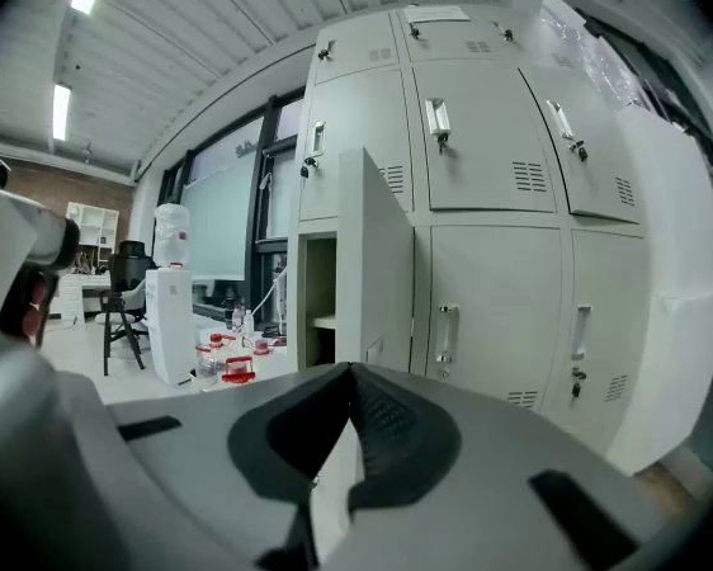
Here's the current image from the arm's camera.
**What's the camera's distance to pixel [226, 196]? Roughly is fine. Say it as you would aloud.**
one hundred fifty-nine centimetres

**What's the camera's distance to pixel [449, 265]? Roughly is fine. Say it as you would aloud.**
thirty-three centimetres

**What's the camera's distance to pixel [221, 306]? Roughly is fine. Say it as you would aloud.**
one hundred seventy-one centimetres

